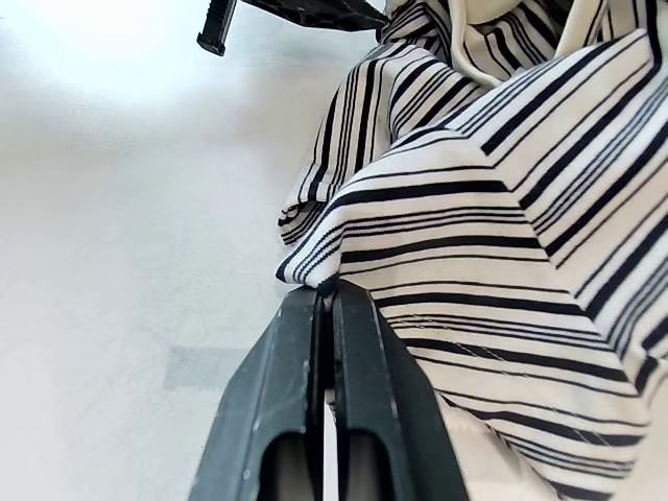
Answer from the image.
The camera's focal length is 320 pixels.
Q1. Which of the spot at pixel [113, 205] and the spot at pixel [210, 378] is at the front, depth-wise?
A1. The spot at pixel [210, 378].

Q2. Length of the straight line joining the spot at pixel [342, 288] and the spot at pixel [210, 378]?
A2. Approximately 3.0 inches.

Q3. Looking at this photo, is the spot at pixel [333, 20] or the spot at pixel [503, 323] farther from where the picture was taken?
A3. The spot at pixel [333, 20].

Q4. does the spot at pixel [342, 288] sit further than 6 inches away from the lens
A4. No.

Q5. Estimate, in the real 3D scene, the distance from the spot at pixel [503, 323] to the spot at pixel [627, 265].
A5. Approximately 1.4 inches.

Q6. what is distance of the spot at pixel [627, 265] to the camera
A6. Approximately 3.5 inches.

